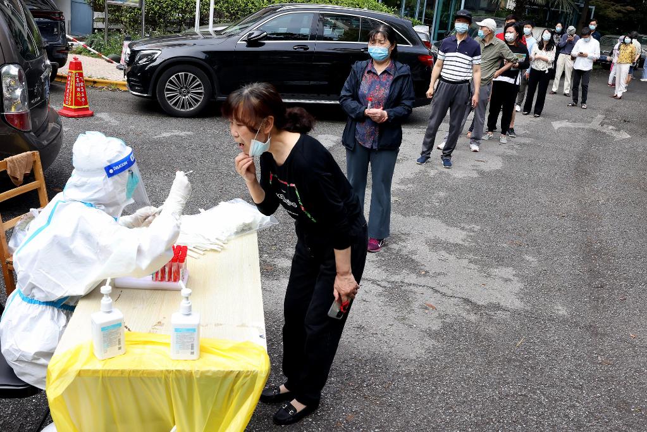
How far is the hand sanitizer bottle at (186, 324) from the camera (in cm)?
223.8
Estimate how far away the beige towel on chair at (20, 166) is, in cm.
358.0
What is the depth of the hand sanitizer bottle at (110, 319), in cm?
218.9
